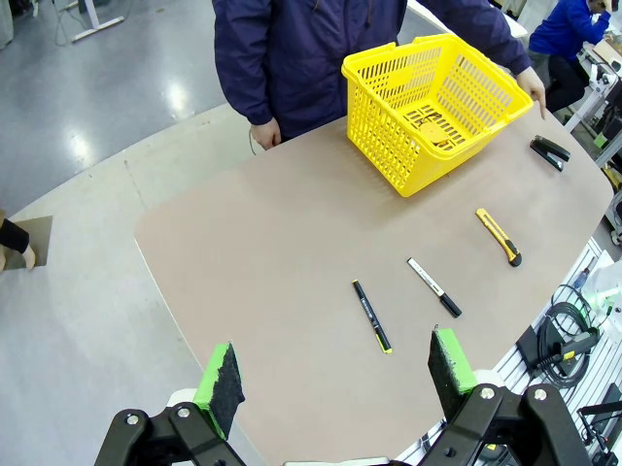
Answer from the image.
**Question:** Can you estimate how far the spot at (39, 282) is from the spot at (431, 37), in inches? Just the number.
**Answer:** 72.7

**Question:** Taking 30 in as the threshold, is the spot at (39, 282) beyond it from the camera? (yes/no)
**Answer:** Yes.

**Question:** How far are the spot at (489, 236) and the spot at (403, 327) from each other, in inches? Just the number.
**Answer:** 11.0

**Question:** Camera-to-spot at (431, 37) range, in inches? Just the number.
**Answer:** 25.5

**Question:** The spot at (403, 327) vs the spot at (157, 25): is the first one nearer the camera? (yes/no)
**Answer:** Yes.

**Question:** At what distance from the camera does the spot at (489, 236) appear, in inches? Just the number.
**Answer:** 26.1

